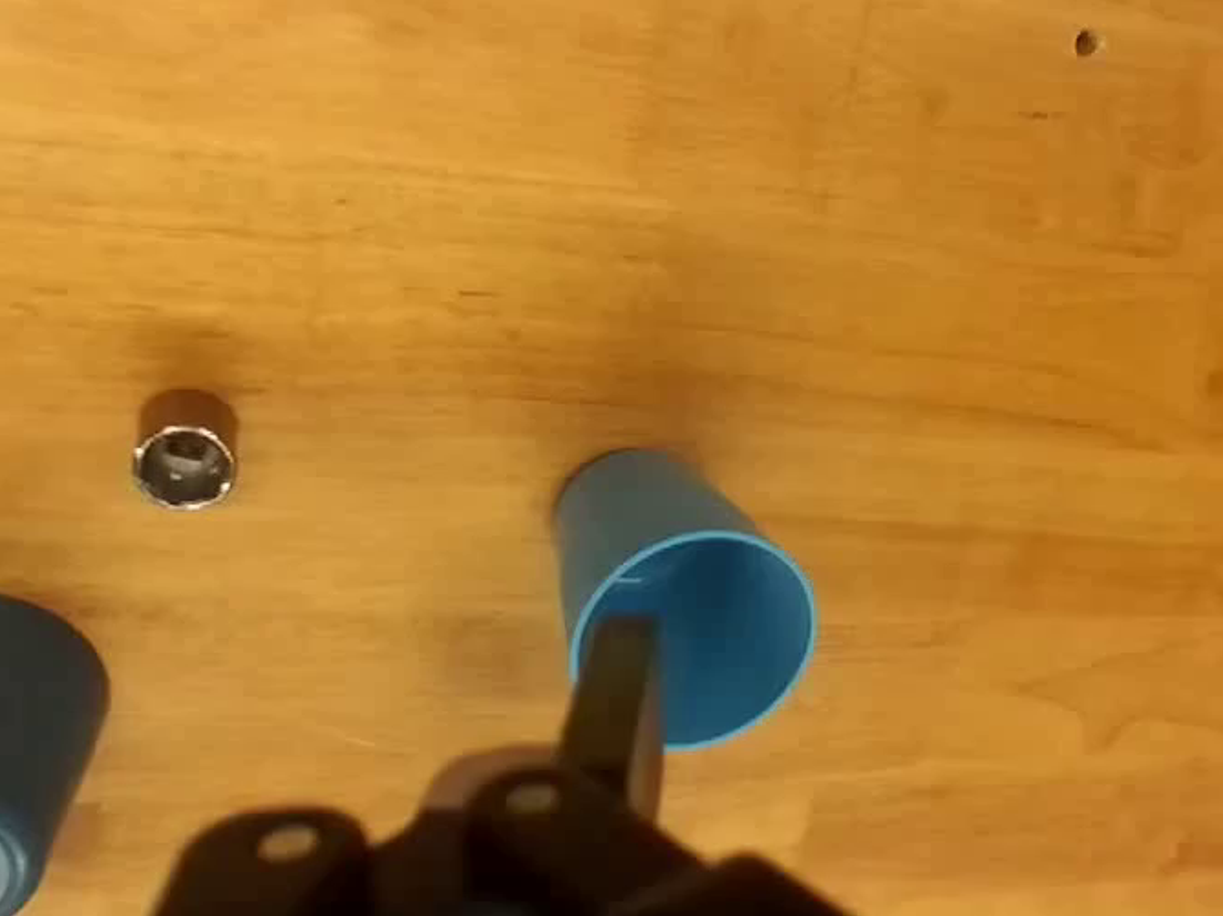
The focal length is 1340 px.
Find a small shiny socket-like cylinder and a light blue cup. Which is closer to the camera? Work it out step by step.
Small shiny socket-like cylinder: pixel (187, 436), depth ≈ 37.6 cm
Light blue cup: pixel (739, 628), depth ≈ 44.8 cm
Depths: 37.6 < 44.8
Closer: small shiny socket-like cylinder
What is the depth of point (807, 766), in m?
0.547
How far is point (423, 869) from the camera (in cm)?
11.2
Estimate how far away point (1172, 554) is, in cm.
55.7
